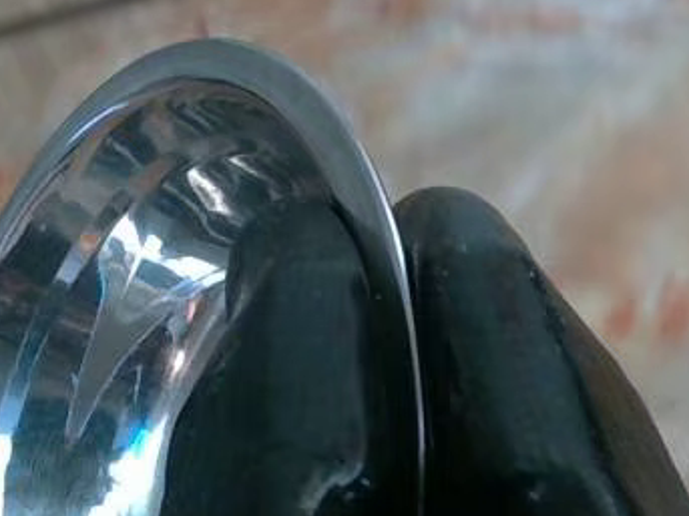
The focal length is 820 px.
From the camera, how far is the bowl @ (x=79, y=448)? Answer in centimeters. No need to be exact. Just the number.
17
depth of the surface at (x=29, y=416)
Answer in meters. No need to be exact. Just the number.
0.17
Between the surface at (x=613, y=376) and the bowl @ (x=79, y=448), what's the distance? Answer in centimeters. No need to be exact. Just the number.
13
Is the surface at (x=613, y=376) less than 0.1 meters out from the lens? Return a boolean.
True
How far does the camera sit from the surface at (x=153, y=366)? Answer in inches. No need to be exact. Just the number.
7
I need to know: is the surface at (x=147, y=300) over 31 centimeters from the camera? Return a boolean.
False
